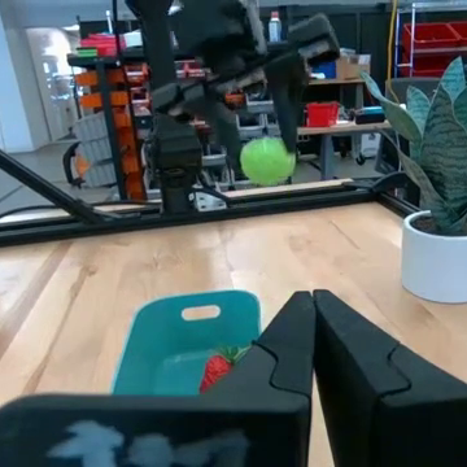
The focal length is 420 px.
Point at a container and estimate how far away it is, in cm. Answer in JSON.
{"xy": [173, 343], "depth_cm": 37.1}
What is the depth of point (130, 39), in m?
2.143
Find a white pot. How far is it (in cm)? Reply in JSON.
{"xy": [446, 261], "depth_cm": 42.7}
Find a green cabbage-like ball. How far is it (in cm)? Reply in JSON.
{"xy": [269, 162], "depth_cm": 37.1}
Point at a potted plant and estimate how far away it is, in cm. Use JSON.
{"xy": [458, 143], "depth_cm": 37.3}
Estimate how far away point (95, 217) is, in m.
0.695
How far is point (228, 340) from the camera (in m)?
0.375
